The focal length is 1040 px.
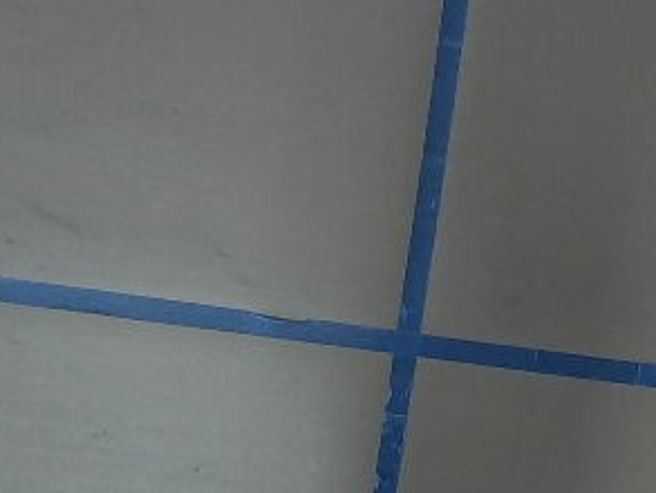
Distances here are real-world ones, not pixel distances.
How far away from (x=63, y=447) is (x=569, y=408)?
0.210 metres

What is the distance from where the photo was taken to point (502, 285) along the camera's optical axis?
1.376 feet

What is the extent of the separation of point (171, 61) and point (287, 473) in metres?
0.172

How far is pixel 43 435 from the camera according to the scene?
1.418 ft

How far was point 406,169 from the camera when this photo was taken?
418mm

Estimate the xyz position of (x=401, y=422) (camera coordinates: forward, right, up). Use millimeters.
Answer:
(425, 31, -73)

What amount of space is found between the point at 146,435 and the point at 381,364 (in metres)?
0.101

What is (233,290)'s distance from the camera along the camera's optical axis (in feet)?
1.393

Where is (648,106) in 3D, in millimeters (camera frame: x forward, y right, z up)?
(412, 128, 56)

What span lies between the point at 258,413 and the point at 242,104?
4.92 inches

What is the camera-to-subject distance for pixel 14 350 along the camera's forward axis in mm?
430

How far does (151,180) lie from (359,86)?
0.091 metres

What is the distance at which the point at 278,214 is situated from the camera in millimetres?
422

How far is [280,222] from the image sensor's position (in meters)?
0.422

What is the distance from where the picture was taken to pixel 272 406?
0.427 metres

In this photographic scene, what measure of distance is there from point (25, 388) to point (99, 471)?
1.77 inches

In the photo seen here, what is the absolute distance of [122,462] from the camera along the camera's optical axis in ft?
1.416

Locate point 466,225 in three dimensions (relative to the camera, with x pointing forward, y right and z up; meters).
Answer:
(0.418, 0.056, 0.009)
